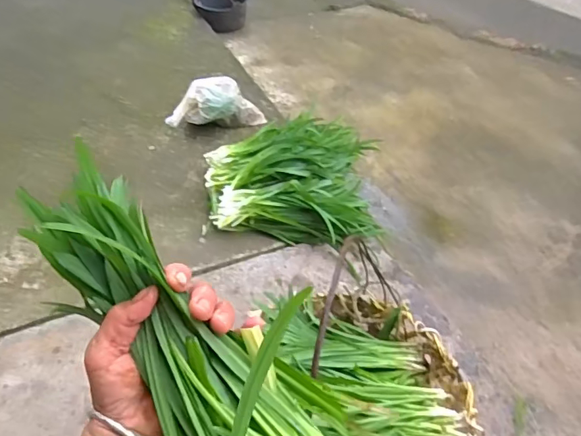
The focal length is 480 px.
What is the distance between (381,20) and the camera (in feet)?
7.841

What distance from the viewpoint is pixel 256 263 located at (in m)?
1.097

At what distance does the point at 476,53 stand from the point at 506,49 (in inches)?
5.99

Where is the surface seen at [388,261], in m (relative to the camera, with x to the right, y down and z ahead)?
(0.224, 0.099, 1.093)

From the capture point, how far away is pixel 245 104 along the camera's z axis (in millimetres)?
1524

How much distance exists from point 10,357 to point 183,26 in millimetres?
1727

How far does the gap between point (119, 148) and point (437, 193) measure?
97.9cm

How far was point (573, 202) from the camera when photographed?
1.320m

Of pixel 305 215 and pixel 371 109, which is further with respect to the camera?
pixel 371 109

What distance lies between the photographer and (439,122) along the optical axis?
169.7cm

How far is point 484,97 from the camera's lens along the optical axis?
5.890 feet

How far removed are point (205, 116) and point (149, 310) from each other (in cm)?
121.5

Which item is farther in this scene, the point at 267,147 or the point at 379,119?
the point at 379,119

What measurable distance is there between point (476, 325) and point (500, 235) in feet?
0.996

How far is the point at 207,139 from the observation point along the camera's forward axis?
151.5 centimetres

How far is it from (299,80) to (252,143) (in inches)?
30.77

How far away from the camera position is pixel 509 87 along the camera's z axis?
1.851 m

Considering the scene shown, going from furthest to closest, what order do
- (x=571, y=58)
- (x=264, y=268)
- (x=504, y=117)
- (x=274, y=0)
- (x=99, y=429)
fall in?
(x=274, y=0)
(x=571, y=58)
(x=504, y=117)
(x=264, y=268)
(x=99, y=429)

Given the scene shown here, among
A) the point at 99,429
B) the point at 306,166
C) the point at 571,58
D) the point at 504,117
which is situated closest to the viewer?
the point at 99,429

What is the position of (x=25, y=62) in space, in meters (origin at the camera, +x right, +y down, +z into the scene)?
(-1.310, -0.768, 2.363)

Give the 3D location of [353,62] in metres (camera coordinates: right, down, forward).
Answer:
(0.269, -0.660, 2.045)

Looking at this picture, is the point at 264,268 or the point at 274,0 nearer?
the point at 264,268

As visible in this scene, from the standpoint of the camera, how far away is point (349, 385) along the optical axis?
75.8 cm
